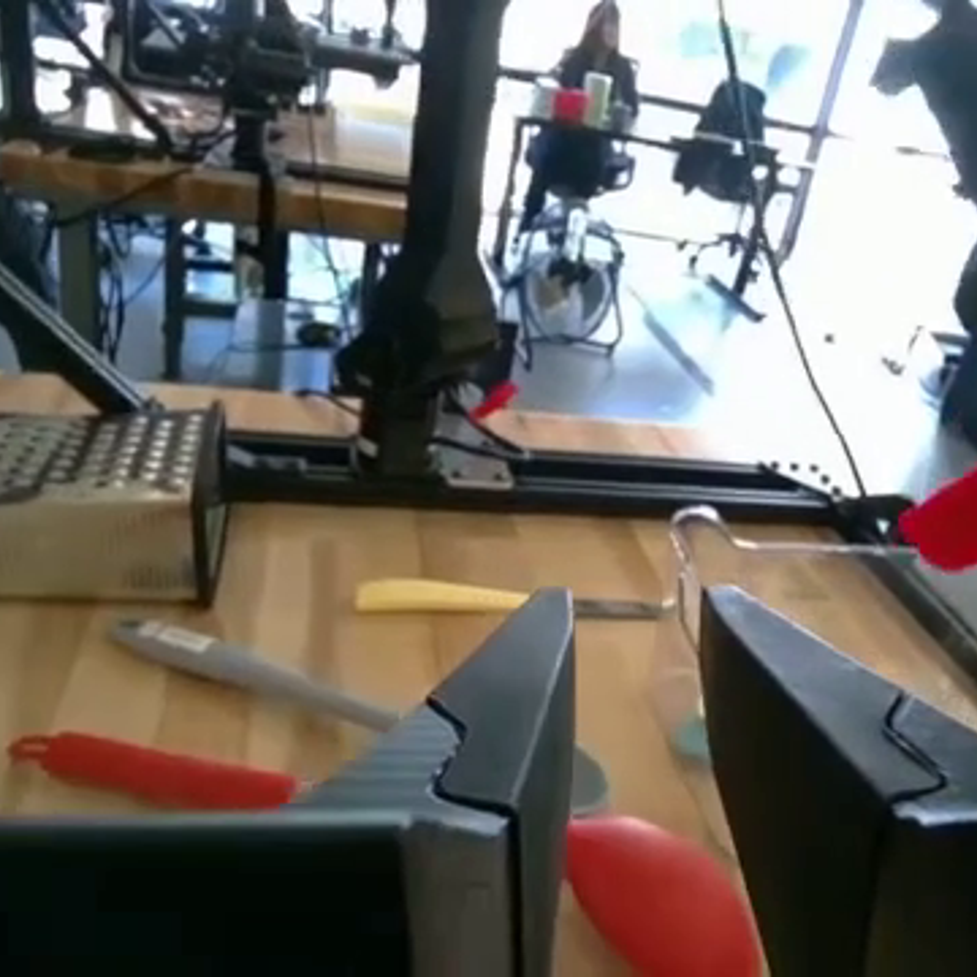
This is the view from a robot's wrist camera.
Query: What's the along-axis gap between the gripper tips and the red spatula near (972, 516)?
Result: 28.3 cm
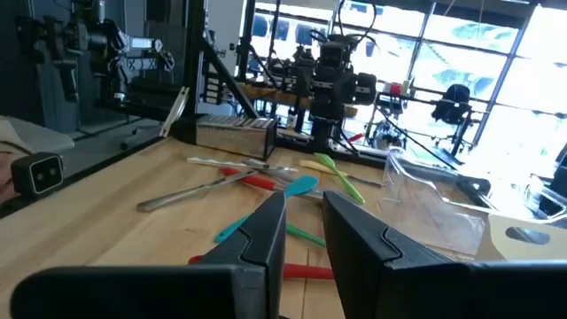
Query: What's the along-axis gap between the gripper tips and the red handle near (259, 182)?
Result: 36.6 cm
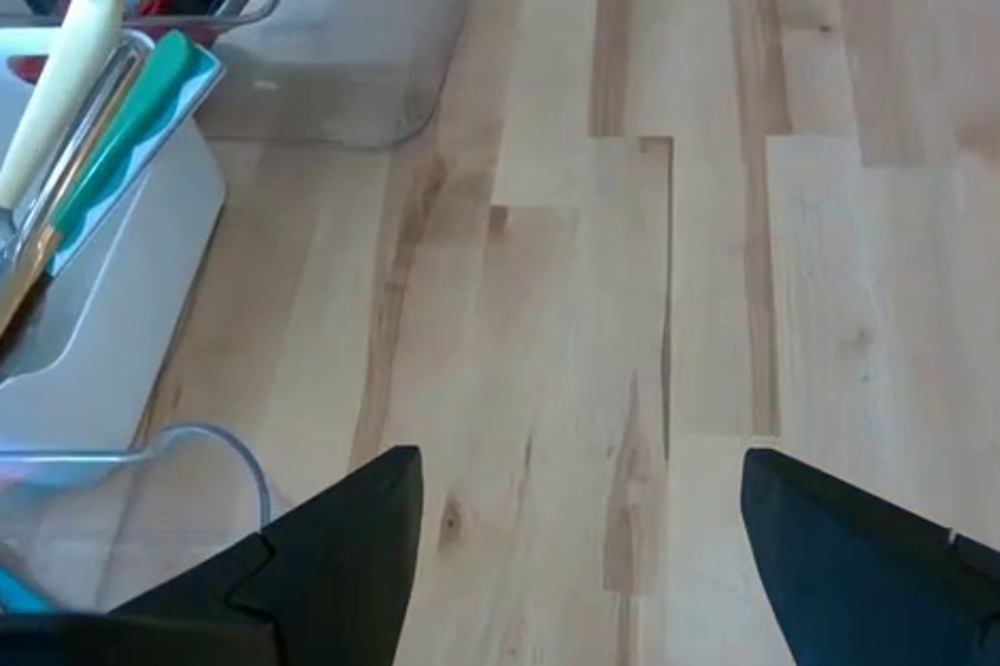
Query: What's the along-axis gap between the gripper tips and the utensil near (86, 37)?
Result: 21.7 cm
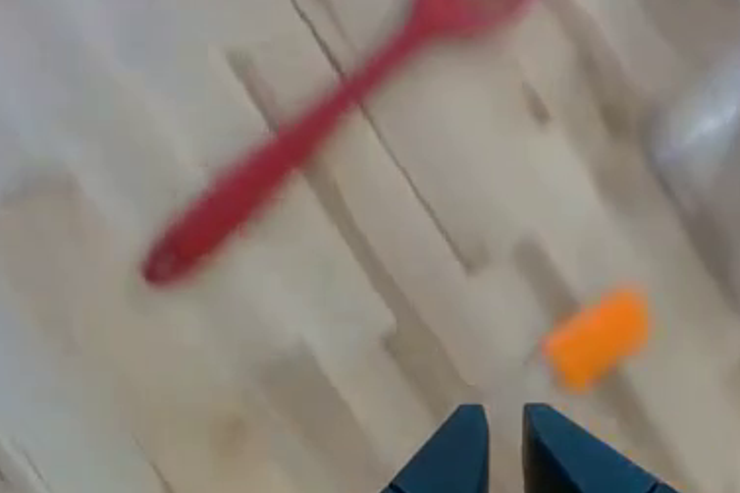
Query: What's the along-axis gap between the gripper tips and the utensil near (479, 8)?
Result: 26.6 cm
